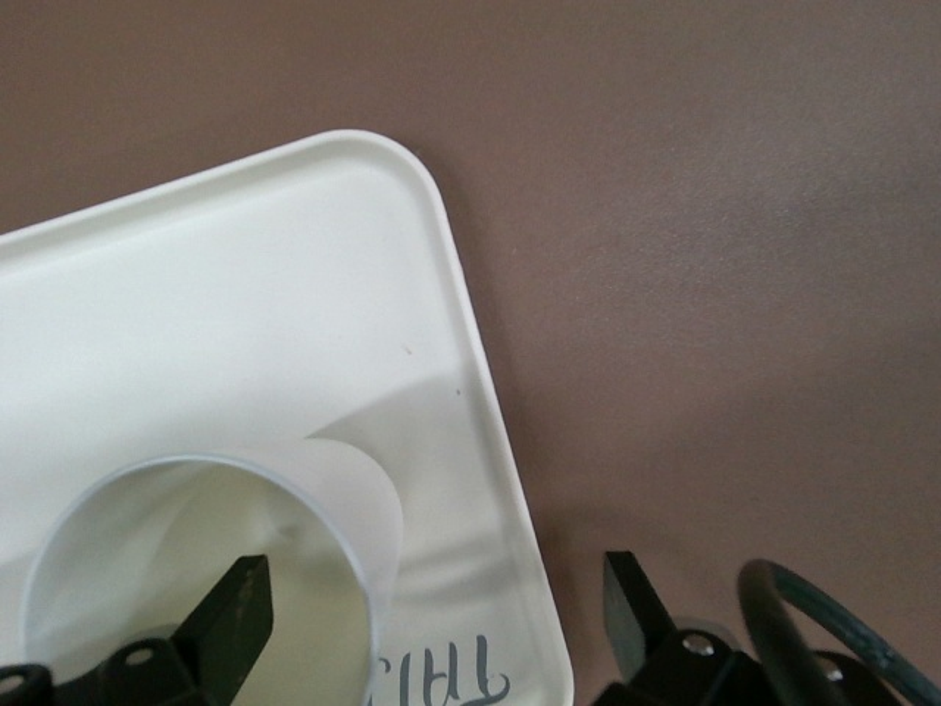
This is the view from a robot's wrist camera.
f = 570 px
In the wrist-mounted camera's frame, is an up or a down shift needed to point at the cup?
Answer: Up.
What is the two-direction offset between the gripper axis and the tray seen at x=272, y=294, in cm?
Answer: 5.9 cm to the left / 7.6 cm up.
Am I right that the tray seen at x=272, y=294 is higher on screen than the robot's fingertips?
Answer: Yes.
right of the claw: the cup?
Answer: No.
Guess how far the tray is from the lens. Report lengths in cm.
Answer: Approx. 19.9 cm.
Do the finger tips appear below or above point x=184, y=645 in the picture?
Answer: Above.
